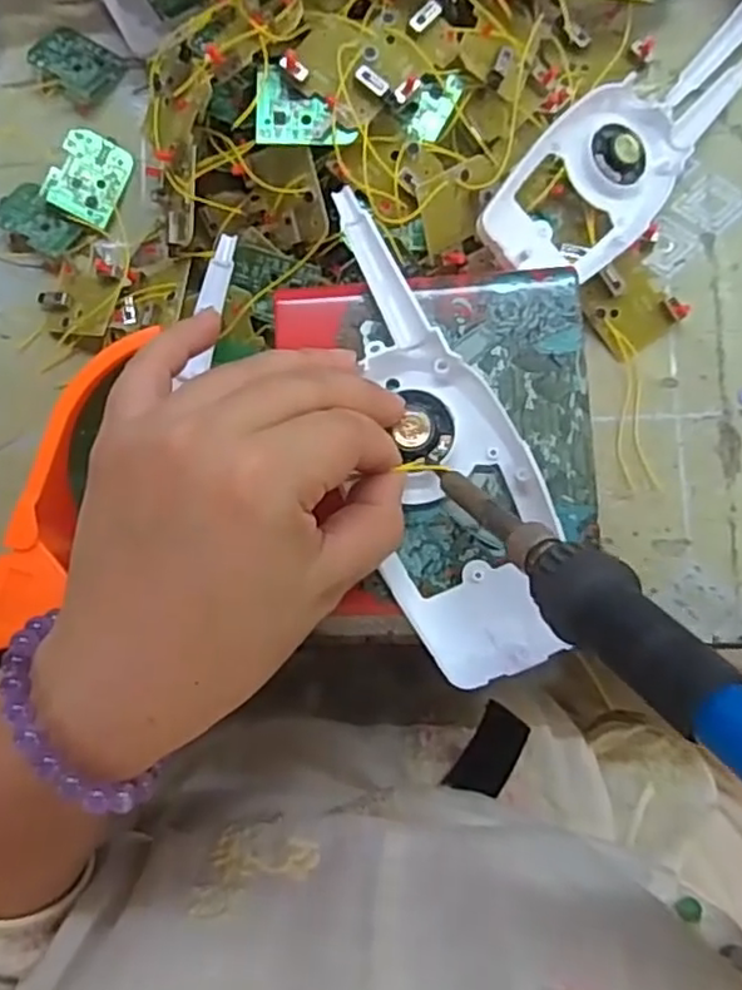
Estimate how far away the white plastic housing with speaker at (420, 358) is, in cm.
25.4
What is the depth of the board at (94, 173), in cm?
37.9
